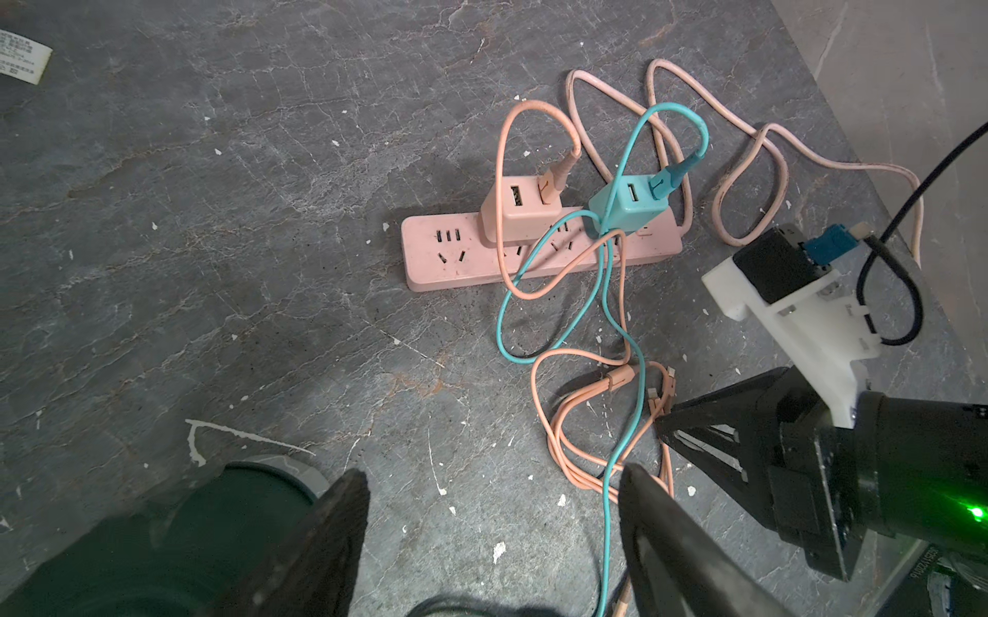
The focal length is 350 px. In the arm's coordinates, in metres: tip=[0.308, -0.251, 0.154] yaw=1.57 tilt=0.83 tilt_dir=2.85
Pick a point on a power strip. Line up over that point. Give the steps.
Power strip: pixel (443, 250)
Where the gripper would land: (428, 447)
Offset right in the picture ≈ 0.000 m
Offset up in the picture ≈ 0.116 m
Picture right, in the arm's axes = (cos(yaw), sin(yaw)) = (cos(1.57), sin(1.57)) = (0.001, 1.000)
Picture up, in the arm's axes = (-sin(yaw), cos(yaw)) = (-1.000, 0.001)
Move = offset right × picture right + offset up × picture up = 0.000 × (0.001, 1.000) + 0.116 × (-1.000, 0.001) = (-0.116, 0.000) m
New position = tip + move = (0.308, -0.251) + (-0.116, 0.000) = (0.192, -0.251) m
Distance to move = √((-0.116)² + 0.000²) = 0.116 m
Lined up already (within 0.02 m)? 0.116 ≥ 0.02, so no
